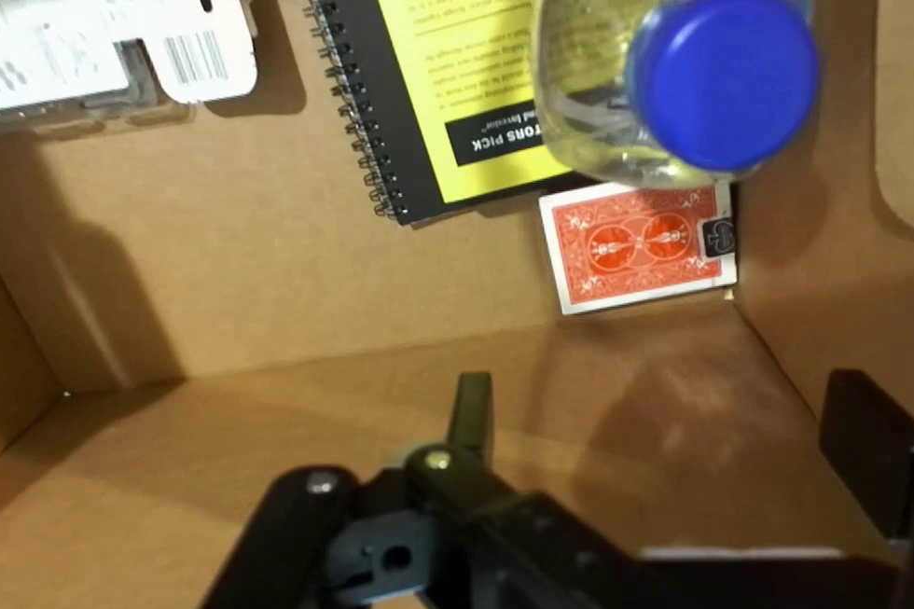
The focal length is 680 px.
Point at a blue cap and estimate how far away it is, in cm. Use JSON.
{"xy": [726, 83], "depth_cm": 11.1}
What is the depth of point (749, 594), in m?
0.089
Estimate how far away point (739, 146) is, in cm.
11.6
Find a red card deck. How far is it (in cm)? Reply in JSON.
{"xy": [641, 247], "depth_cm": 33.0}
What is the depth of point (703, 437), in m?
0.270
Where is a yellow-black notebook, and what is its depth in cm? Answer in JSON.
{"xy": [467, 113], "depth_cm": 28.5}
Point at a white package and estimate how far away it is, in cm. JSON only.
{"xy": [29, 56], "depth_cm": 28.8}
